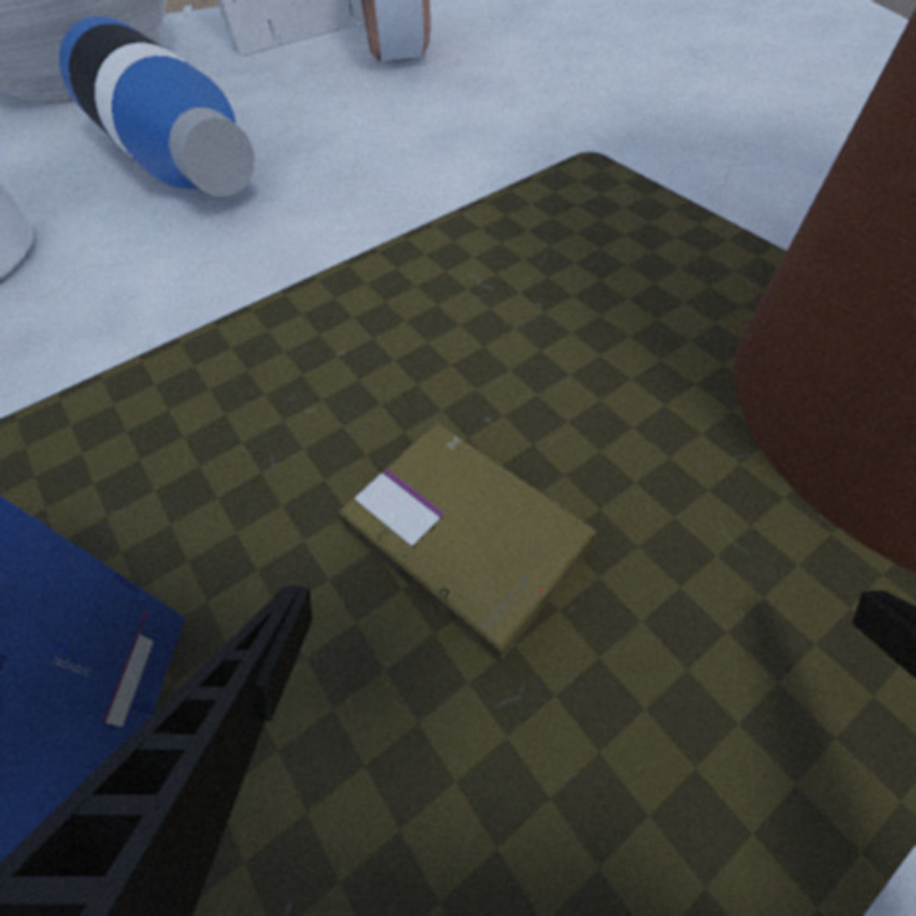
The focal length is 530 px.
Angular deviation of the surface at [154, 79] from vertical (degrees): 62 deg
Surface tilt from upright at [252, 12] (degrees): 0 deg
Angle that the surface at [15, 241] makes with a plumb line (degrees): 0 deg
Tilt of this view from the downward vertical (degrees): 34 deg
